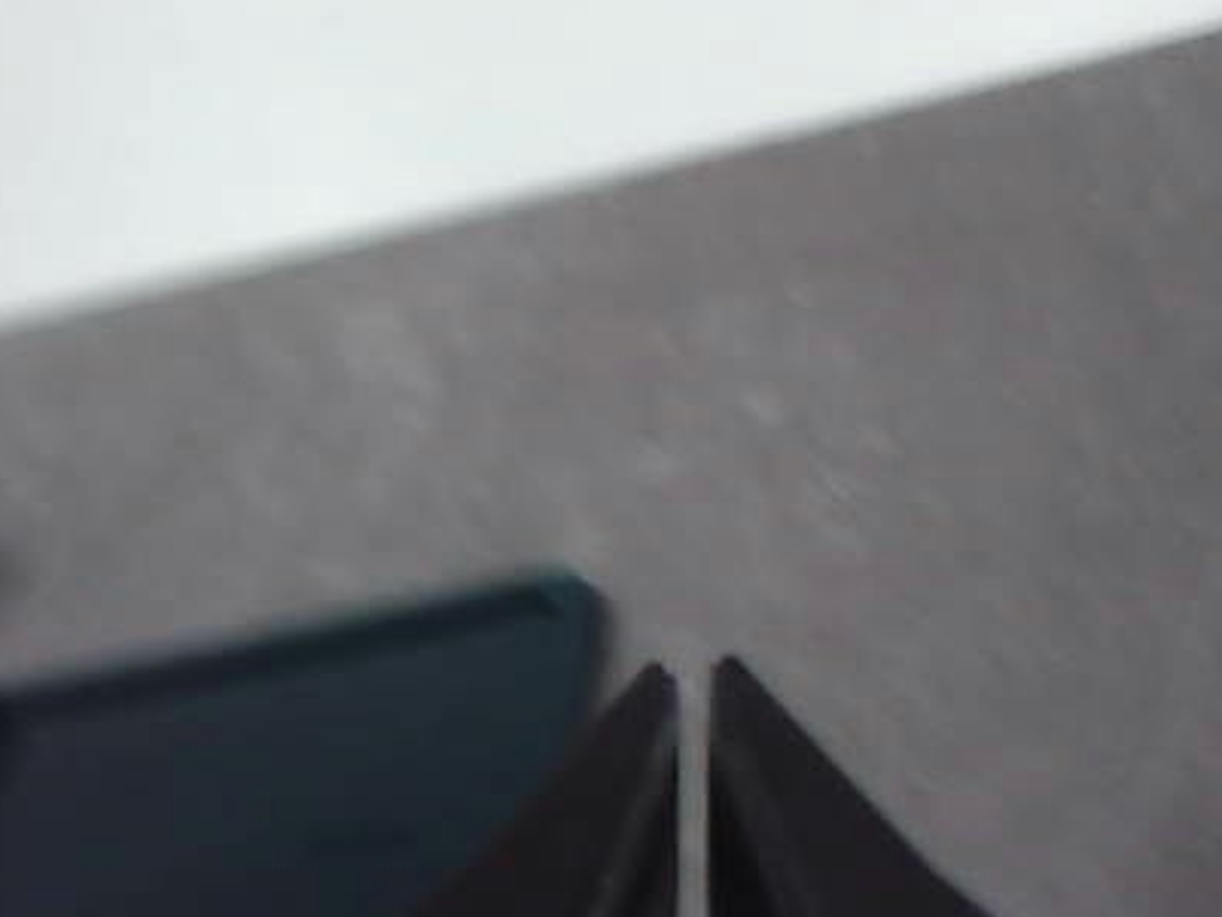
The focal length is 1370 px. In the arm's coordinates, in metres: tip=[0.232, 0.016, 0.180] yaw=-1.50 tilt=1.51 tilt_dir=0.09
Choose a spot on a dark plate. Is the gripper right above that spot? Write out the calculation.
Dark plate: pixel (205, 839)
Where the gripper would land: below the picture
Gap right in the picture ≈ -0.180 m
Gap up in the picture ≈ 0.186 m
Picture right, in the arm's axes = (cos(yaw), sin(yaw)) = (cos(-1.50), sin(-1.50)) = (0.071, -0.997)
Picture up, in the arm's axes = (-sin(yaw), cos(yaw)) = (0.997, 0.071)
Move = gap right × picture right + gap up × picture up = -0.180 × (0.071, -0.997) + 0.186 × (0.997, 0.071) = (0.173, 0.193) m
New position = tip + move = (0.232, 0.016) + (0.173, 0.193) = (0.405, 0.209) m
Length of the move = √(0.173² + 0.193²) = 0.259 m
Lined up (within 0.02 m)? 0.259 ≥ 0.02, so no
